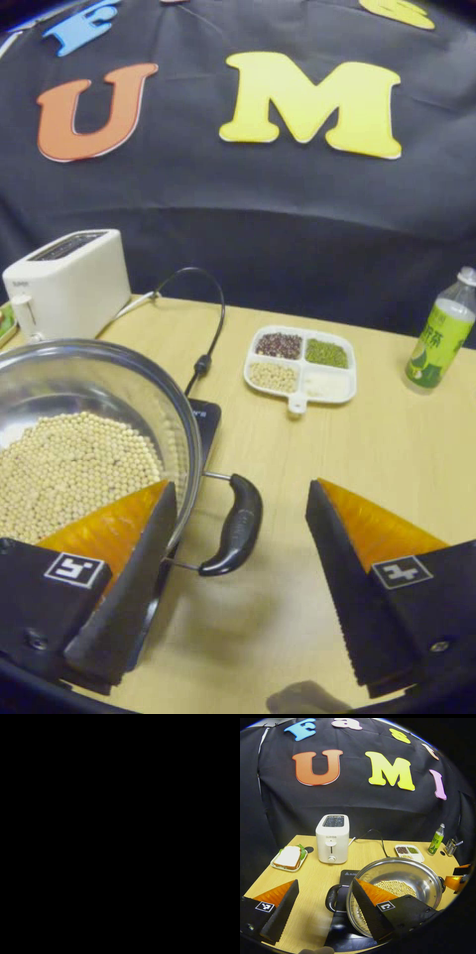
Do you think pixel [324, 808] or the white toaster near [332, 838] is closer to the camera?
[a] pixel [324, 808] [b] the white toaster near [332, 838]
b
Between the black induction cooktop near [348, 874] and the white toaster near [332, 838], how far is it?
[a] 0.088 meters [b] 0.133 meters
b
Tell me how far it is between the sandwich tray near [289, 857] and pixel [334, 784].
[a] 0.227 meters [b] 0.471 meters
b
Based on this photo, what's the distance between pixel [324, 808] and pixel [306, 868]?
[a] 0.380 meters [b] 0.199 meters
a
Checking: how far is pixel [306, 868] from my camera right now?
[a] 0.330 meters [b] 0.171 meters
a
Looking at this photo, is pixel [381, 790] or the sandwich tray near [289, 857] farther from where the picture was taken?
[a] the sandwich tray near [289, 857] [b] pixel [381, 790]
b
